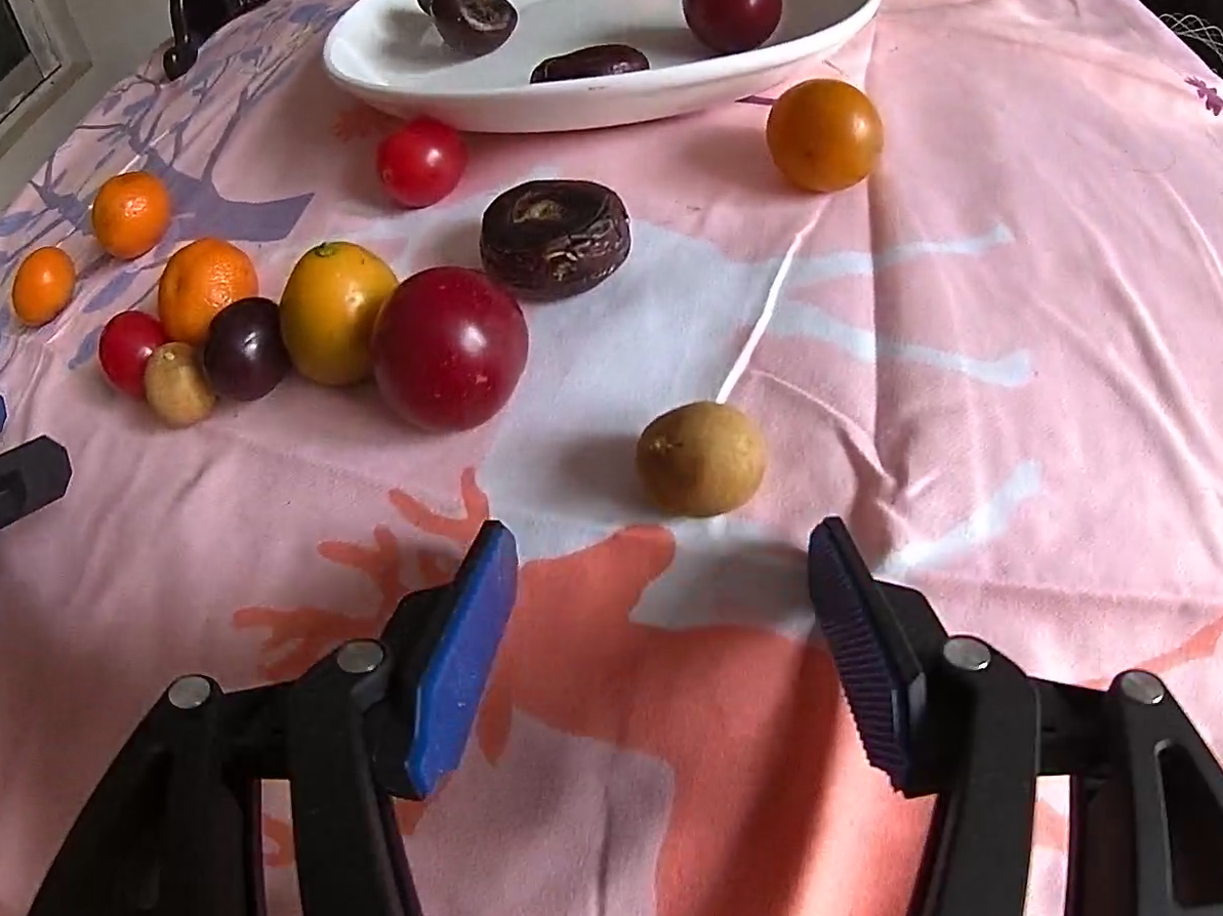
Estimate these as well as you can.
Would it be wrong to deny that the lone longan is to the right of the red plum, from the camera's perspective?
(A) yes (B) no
A

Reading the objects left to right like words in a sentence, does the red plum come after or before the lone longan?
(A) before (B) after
A

